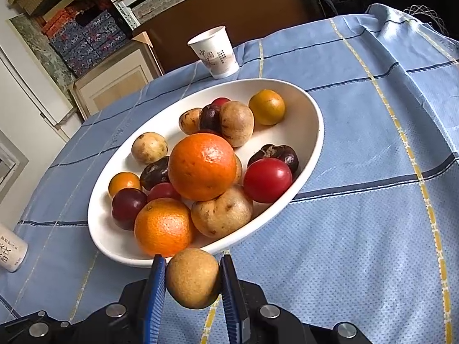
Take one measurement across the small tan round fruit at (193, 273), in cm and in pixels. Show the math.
Actual span ≈ 2.9 cm
Edge pixels: (193, 247), (193, 309)
Apparent span = 309 - 247 = 62 px
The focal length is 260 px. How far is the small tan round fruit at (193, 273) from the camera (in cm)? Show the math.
Distance = focal length * actual span / apparent span = 260 * 2.9 / 62 = 12.2 cm
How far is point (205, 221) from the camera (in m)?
0.174
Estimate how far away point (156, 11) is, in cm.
108.6
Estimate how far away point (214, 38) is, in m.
0.374
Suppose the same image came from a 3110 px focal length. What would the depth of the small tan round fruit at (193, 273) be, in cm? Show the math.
Distance = focal length * actual span / apparent span = 3110 * 2.9 / 62 = 145.5 cm
